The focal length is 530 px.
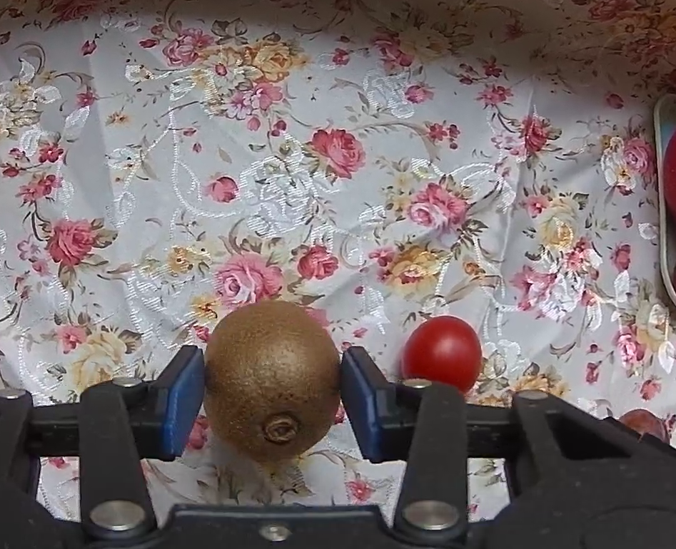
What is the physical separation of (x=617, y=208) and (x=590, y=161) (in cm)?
3.0

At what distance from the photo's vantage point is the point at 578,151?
0.886 ft

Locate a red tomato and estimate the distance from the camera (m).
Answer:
[442, 356], 0.207 m

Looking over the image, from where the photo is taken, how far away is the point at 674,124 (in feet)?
0.940

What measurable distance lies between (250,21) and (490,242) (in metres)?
0.167

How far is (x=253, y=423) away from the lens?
0.136 m

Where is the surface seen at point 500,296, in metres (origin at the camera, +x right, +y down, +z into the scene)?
(0.077, 0.011, 0.245)

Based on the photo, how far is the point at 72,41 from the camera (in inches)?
9.30

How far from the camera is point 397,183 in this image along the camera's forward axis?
0.248 meters

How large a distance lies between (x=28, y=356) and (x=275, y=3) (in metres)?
0.219

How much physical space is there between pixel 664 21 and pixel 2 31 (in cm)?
38.0

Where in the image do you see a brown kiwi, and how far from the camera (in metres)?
(273, 376), 0.135 metres

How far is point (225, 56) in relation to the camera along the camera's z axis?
24.8 cm

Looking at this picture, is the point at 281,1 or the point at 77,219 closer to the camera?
the point at 77,219

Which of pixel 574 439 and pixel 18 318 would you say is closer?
pixel 574 439

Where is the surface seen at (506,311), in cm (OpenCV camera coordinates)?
(8.0, 1.8, 24.4)

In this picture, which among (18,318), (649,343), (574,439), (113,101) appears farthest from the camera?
(649,343)

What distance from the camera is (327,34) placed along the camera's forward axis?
26.2 cm

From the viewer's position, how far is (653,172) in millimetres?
281
